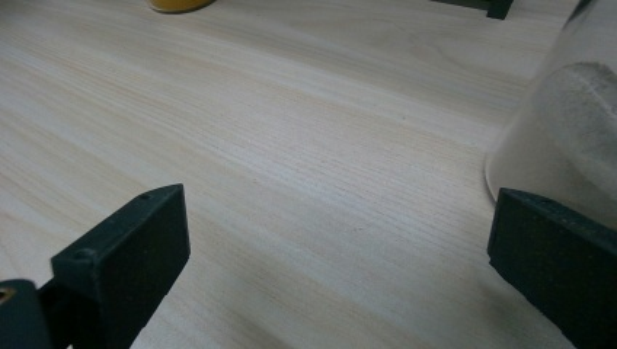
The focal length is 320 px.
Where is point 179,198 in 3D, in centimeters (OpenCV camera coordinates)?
(-3.2, 0.6, 7.8)

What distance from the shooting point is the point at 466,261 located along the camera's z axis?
0.106 m

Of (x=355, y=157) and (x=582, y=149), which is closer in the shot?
(x=582, y=149)

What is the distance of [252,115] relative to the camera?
0.156 metres

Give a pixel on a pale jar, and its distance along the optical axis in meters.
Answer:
[568, 138], 0.080 meters

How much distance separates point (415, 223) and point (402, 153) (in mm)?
33

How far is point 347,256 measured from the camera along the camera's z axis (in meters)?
0.111

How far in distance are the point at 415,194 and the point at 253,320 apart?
7.4cm

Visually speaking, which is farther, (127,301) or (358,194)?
(358,194)

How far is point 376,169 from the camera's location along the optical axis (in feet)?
0.430

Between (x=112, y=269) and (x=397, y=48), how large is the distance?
0.171 metres

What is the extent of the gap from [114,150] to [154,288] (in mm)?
108

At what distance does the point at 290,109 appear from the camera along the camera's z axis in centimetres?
15.6

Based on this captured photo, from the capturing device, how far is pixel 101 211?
13.2 centimetres

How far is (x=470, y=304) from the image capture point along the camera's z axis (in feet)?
0.324

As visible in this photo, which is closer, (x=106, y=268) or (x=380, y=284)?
(x=106, y=268)

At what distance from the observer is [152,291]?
0.225 ft

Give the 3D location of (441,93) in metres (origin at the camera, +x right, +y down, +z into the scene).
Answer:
(0.065, -0.039, 0.152)
